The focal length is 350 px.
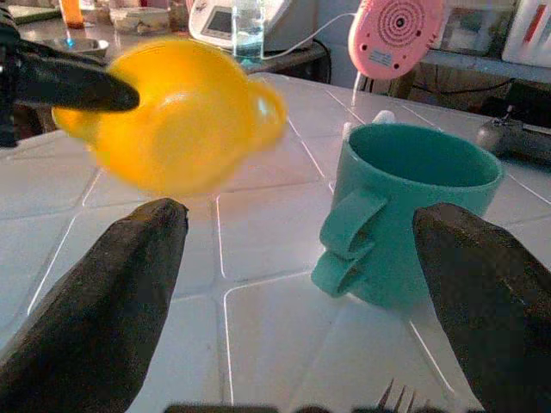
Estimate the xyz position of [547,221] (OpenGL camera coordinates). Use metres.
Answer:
(0.235, -0.019, -0.301)

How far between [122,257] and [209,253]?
17.1cm

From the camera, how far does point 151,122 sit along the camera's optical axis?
0.247 metres

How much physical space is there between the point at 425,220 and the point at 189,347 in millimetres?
136

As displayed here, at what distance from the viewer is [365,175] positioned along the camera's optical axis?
15.7 centimetres

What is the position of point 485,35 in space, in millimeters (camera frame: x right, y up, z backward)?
(324, 254, -539)

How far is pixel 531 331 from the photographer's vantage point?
59 millimetres

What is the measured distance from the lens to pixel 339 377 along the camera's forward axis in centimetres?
16.7

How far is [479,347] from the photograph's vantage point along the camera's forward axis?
73mm

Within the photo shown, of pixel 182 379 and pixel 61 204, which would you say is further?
pixel 61 204

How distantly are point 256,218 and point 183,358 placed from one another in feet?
0.409

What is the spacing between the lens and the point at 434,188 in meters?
0.144

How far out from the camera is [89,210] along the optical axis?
266 mm

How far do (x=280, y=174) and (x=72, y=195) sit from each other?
17.8 centimetres

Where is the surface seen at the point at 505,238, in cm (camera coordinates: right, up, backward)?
(4.7, -0.8, -7.0)

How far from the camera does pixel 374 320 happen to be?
196mm

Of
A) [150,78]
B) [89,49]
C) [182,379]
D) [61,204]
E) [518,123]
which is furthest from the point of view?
[89,49]

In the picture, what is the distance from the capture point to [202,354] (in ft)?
0.562

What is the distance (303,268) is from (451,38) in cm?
52.6

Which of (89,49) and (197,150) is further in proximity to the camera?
(89,49)

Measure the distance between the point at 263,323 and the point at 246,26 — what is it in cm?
67.8

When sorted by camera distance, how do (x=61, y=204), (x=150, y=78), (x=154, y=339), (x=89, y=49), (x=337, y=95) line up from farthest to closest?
(x=89, y=49)
(x=337, y=95)
(x=61, y=204)
(x=150, y=78)
(x=154, y=339)

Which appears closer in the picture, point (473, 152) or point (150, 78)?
point (473, 152)
